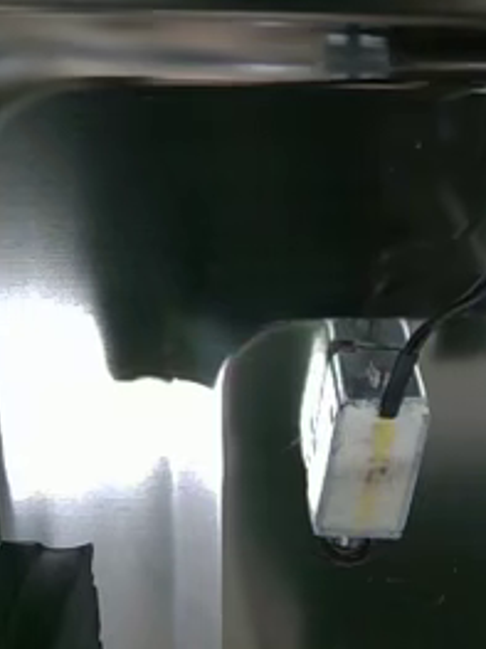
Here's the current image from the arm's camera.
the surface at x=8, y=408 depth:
12.6 centimetres
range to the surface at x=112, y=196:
10.9 centimetres
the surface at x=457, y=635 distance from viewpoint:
15.2 centimetres
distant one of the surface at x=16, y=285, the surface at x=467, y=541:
the surface at x=467, y=541
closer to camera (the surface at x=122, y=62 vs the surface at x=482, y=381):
the surface at x=122, y=62
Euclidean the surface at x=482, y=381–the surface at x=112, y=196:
5.2 centimetres
